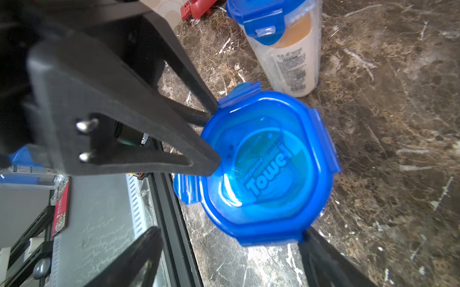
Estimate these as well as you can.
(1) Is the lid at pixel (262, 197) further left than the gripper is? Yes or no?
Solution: No
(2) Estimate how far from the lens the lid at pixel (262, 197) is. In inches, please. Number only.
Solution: 3.5
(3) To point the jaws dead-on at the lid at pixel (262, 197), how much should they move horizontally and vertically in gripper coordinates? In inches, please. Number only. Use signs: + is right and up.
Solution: 0.7, 0.9
